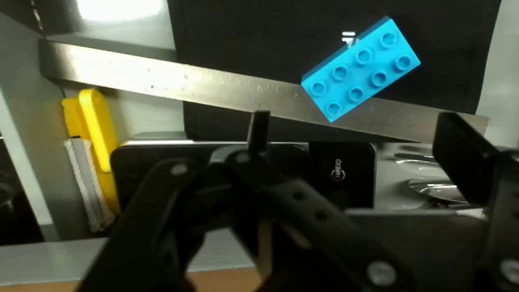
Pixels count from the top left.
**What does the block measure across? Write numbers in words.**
thirty-seven millimetres

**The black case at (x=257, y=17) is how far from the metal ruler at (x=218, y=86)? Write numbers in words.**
fifty-three millimetres

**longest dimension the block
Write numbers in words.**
sixty-nine millimetres

